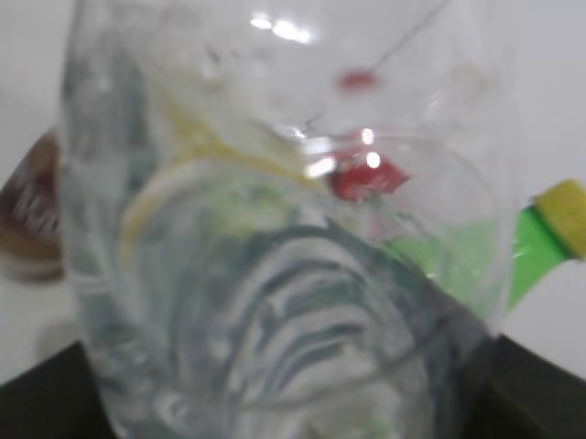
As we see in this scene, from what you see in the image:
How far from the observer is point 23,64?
31.1cm

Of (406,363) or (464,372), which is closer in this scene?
(464,372)

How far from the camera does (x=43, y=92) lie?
30.7 cm

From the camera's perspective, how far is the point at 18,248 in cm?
20.7

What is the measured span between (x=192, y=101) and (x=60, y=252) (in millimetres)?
144

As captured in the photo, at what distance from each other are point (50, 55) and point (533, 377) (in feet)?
1.204

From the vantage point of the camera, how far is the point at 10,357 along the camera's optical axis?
0.202 metres

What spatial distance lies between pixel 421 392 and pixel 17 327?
198mm

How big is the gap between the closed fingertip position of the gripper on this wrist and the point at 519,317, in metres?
0.284

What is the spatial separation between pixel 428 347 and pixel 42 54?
348 millimetres

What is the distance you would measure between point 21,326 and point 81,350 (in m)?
0.165

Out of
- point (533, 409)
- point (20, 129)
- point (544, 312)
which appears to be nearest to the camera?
point (533, 409)

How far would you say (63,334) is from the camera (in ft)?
0.735

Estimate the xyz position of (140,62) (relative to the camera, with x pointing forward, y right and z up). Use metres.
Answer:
(0.315, -0.108, 0.098)

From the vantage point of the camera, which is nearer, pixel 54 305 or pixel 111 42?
pixel 54 305

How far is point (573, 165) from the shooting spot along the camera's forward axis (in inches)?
13.36

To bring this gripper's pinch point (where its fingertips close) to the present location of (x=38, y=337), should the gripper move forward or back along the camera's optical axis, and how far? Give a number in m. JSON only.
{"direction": "forward", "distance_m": 0.094}

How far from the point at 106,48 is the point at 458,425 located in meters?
0.324

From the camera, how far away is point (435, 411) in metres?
0.080

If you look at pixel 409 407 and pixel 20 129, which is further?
pixel 20 129

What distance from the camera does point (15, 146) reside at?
0.269m

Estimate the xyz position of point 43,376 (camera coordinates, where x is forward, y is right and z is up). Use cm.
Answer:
(7.0, -3.9, -2.7)

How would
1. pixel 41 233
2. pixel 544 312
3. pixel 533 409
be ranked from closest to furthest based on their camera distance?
pixel 533 409 < pixel 41 233 < pixel 544 312

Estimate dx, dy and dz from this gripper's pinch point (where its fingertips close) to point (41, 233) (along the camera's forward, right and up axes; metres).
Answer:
(0.086, -0.114, 0.011)

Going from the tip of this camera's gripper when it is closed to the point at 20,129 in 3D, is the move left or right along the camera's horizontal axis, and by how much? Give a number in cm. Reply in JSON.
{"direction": "left", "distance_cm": 16.7}

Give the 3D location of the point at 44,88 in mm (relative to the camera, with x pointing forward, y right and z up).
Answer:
(310, -171, 78)

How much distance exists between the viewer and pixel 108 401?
0.211ft
